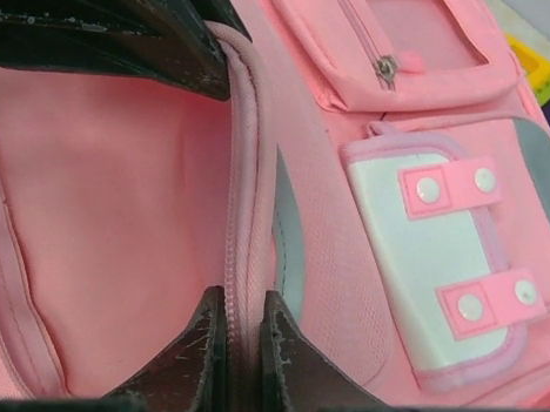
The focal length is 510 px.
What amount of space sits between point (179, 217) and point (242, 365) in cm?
10.8

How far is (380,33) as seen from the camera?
284 mm

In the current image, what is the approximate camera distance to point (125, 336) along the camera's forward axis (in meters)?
0.194

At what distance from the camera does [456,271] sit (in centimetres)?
23.9

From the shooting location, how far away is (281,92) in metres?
0.237

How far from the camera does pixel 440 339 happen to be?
22.2 cm

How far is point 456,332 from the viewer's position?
22.6cm

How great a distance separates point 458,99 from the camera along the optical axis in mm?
287

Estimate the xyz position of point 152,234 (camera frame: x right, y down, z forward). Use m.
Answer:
(-0.051, 0.012, 0.208)

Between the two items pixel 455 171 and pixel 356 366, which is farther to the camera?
pixel 455 171

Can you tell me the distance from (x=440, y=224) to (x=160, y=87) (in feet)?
0.470

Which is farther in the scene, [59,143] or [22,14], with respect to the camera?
[59,143]

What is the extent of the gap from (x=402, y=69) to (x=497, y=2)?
37.2 centimetres

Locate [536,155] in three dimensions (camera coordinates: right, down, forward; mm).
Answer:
(152, -29, 300)

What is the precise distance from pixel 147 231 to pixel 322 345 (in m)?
0.084

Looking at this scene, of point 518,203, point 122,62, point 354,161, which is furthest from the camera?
point 518,203

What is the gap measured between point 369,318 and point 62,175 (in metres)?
0.141

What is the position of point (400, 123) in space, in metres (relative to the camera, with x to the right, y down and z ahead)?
(0.065, -0.043, 0.268)

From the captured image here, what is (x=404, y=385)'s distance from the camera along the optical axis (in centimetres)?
21.0

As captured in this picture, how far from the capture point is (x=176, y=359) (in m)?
0.093

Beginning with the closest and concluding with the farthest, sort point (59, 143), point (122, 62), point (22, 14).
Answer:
point (22, 14)
point (122, 62)
point (59, 143)

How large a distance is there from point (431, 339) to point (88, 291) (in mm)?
147

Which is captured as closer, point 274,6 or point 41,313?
point 41,313
